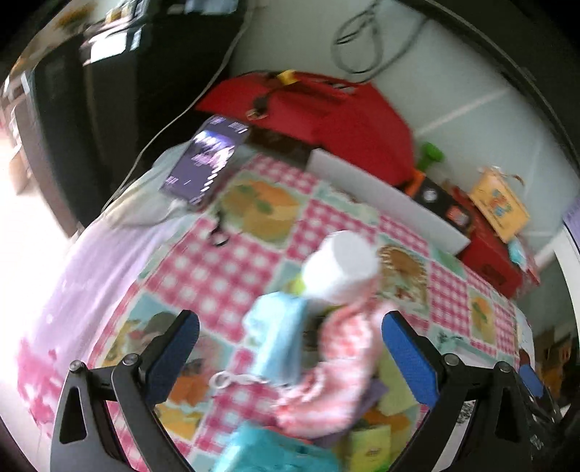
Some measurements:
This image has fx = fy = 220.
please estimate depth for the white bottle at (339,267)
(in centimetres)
17.0 centimetres
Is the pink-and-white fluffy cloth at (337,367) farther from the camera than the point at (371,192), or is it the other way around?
The point at (371,192)
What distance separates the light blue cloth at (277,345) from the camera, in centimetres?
16.8 centimetres
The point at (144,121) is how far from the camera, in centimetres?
38.3 centimetres
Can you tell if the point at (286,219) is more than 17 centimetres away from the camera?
Yes
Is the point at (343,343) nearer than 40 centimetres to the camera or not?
Yes
